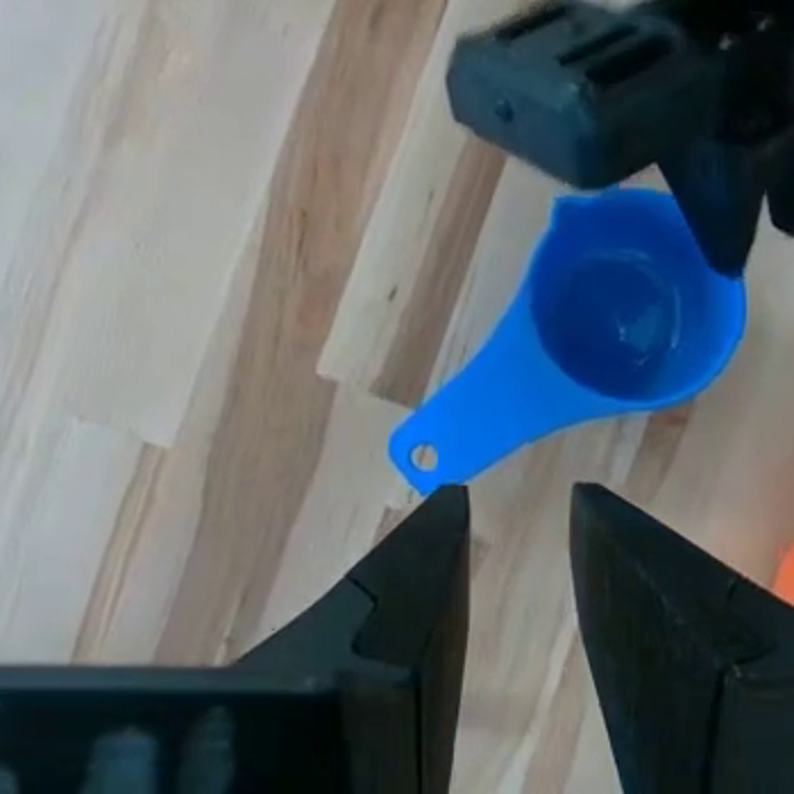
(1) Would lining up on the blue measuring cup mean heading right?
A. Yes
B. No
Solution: A.
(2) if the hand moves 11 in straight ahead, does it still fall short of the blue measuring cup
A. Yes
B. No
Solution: B.
